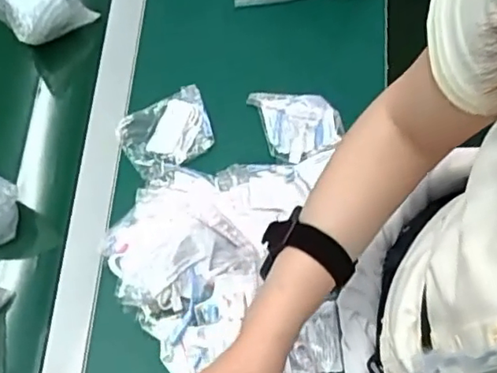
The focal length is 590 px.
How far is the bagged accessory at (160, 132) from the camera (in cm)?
66.6
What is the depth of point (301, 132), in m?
0.667
